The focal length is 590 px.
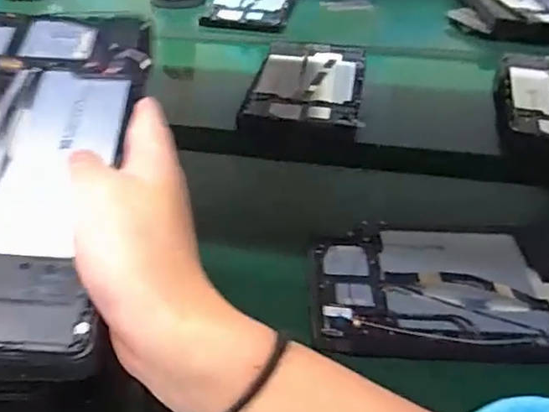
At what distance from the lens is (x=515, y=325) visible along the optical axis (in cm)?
53.6

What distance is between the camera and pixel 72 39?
35.2cm

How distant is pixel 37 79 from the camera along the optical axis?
0.32 meters

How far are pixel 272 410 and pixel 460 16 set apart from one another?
1087mm

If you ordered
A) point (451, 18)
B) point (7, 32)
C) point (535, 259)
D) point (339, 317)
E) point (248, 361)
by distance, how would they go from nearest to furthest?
point (248, 361) < point (7, 32) < point (339, 317) < point (535, 259) < point (451, 18)

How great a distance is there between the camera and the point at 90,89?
1.035 feet

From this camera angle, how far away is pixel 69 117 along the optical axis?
300 millimetres

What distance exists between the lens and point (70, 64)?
1.075 feet

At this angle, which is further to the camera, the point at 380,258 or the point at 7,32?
the point at 380,258

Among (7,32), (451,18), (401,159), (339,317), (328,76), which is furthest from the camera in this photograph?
(451,18)

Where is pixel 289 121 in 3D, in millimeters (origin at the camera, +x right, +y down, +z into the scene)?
(17, -115, 814)

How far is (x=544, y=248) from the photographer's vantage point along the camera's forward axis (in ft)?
1.93

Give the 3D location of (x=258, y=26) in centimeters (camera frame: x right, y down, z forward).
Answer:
(-3.4, -33.3, 110.8)

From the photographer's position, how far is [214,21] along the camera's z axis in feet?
3.62

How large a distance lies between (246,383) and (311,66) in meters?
0.79

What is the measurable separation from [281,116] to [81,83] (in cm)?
51.2

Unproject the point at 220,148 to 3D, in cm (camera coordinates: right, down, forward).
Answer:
(-8.0, -8.1, 83.2)

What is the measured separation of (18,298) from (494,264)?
0.49m

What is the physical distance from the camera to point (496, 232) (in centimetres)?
62.2

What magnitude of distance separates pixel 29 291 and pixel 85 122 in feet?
0.35

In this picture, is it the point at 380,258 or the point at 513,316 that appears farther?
the point at 380,258

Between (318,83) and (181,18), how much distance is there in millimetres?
446

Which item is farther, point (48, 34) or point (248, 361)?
point (48, 34)
